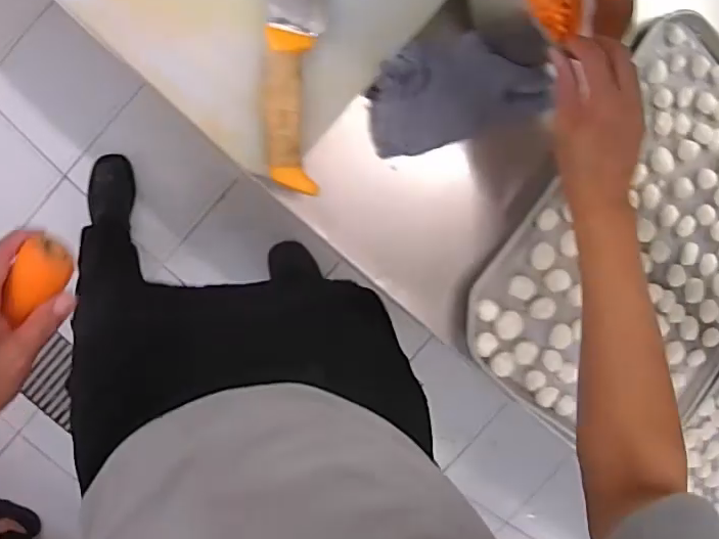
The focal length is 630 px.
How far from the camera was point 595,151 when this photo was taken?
0.462m

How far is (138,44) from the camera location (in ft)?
1.651

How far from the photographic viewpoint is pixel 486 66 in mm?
547

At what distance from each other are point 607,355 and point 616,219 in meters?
0.107

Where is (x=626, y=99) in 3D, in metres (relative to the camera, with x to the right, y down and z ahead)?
(0.214, -0.125, 0.454)

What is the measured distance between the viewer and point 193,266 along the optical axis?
52.76 inches

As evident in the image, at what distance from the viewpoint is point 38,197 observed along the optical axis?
128.9cm

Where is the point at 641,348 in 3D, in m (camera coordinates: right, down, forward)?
(0.217, 0.068, 0.450)

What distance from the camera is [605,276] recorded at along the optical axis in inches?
18.52

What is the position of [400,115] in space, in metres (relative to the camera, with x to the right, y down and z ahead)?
(0.038, -0.138, 0.553)

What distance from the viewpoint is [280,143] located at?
0.510 m

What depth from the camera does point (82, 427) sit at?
1.887 ft

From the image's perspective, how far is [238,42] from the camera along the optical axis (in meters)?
0.504
